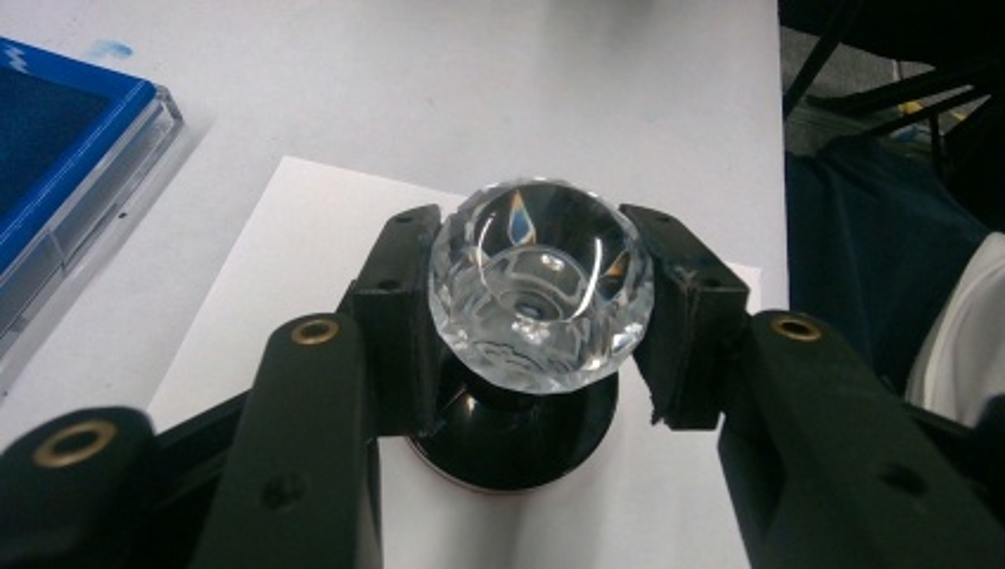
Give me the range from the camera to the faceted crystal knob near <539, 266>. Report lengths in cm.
8.6

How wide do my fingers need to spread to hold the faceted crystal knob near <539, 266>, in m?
0.036

